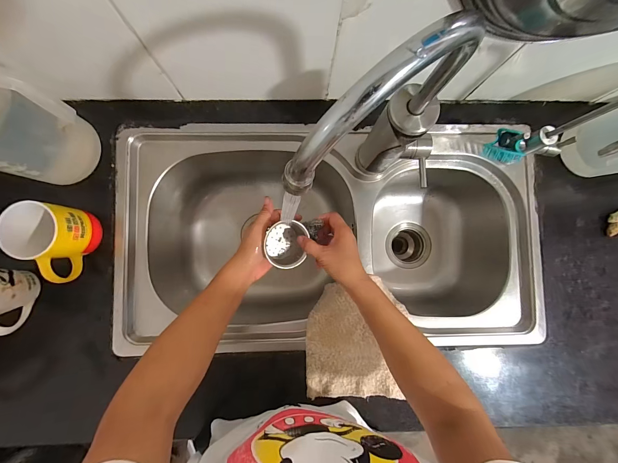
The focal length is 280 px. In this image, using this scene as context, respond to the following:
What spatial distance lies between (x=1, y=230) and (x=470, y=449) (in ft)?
2.130

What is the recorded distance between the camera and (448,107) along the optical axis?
534 mm

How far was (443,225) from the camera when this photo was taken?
659mm

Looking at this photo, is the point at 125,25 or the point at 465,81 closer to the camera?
the point at 125,25

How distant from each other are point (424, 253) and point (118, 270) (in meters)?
0.632

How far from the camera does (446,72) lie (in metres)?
0.241

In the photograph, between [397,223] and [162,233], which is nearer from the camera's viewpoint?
[162,233]

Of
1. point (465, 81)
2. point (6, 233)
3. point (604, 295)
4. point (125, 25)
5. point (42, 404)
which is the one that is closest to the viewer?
point (125, 25)

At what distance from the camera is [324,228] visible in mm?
483

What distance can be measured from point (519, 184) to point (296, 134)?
1.354 ft

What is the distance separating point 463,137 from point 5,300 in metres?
0.765

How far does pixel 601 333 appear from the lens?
51.9 centimetres

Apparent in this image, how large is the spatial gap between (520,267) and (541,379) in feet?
0.662

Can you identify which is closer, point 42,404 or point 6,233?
point 6,233

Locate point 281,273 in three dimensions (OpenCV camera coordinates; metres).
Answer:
(-0.067, 0.101, 0.683)

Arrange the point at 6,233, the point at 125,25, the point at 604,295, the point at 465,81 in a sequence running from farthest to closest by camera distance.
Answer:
the point at 604,295 → the point at 465,81 → the point at 6,233 → the point at 125,25

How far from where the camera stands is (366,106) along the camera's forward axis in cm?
15.9

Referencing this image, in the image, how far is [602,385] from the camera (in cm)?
51.0

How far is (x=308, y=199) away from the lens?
71.1cm

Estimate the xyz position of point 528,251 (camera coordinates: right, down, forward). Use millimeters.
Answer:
(394, 36, 511)

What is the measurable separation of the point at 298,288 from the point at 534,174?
1.705ft

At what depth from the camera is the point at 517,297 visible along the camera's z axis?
522 mm

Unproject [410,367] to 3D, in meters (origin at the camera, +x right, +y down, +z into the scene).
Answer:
(0.130, 0.175, 0.365)
